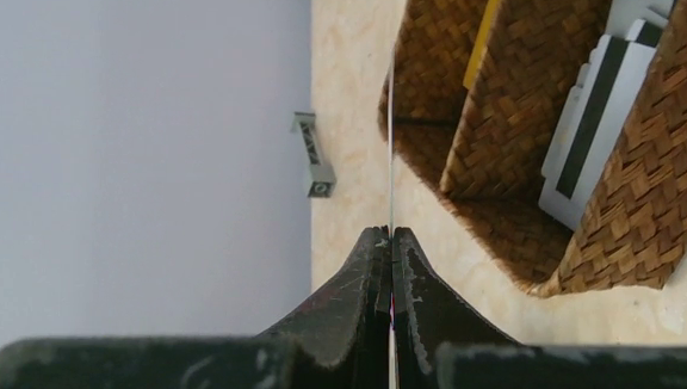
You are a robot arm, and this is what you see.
Q: What's the distance to the spot at (208, 236) from the camera position?
A: around 0.74 metres
Q: Taking depth into account, what's the distance between the spot at (505, 325) and the spot at (208, 236)?
A: around 0.49 metres
Q: I want to know how far the spot at (642, 66) is from the camera.
A: around 0.22 metres
